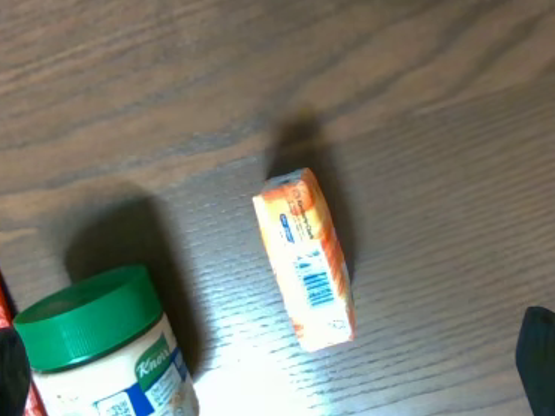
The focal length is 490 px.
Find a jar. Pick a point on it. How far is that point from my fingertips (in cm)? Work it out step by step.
Where the fingertips would meet: at (259, 361), depth ≈ 9.5 cm
Jar: at (108, 367), depth ≈ 20.9 cm
Ahead = object depth - fingertip depth = 20.9 - 9.5 = 11.4 cm
Right of the fingertips ≈ -6.5 cm
Down from the fingertips ≈ 4.5 cm
Total distance = sqrt(ahead^2 + right^2 + down^2) = sqrt(11.4^2 + (-6.5)^2 + 4.5^2) = 13.9 cm
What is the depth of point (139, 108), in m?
0.259
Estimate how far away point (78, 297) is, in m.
0.228
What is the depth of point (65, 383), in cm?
20.8
